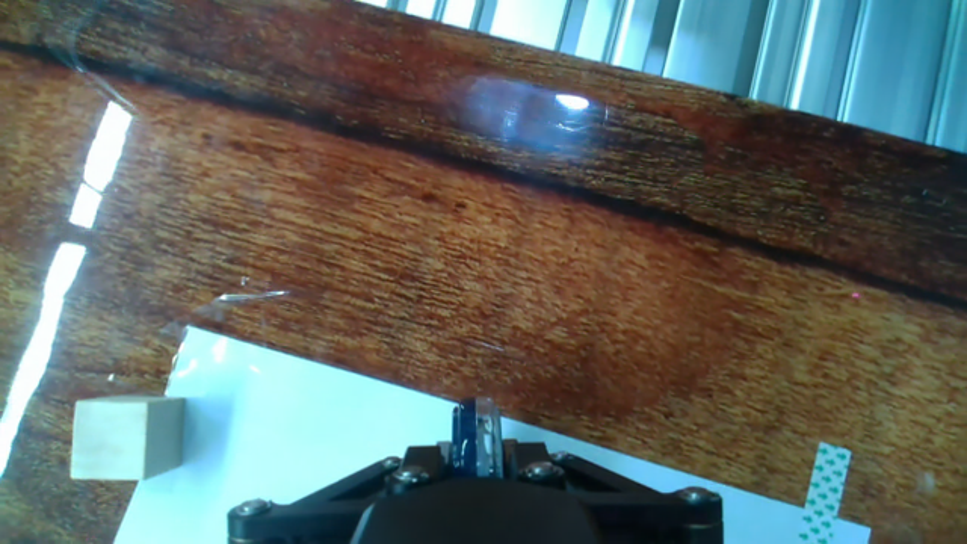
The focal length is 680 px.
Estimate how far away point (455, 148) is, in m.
0.302
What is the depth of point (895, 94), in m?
0.295
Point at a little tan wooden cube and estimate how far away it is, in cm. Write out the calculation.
Position in the image: (129, 428)
Edges: (127, 396), (127, 479)
Size in the image = 479 - 396 = 83 px
Real size ≈ 3.1 cm
Distance = focal length × real size / size in the image = 680 × 3.1 / 83 = 25.4 cm
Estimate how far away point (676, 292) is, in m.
0.289
